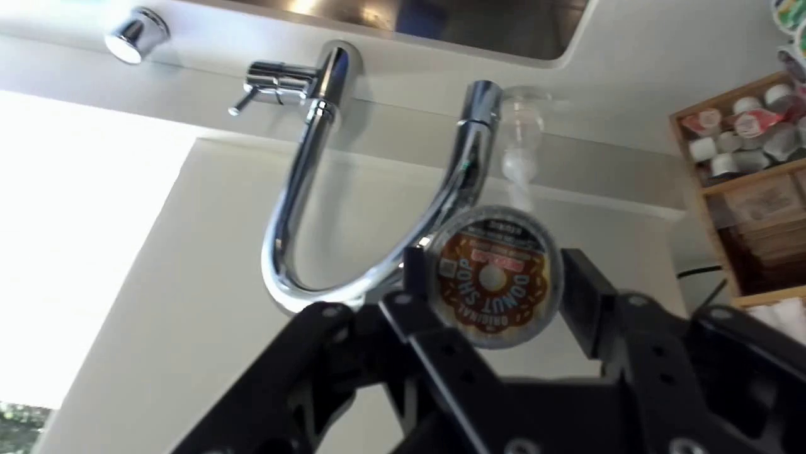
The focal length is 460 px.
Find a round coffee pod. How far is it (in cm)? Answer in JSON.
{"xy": [493, 253], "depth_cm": 16.1}
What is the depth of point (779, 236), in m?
0.516
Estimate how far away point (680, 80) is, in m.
0.573
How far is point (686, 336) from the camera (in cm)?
11.9
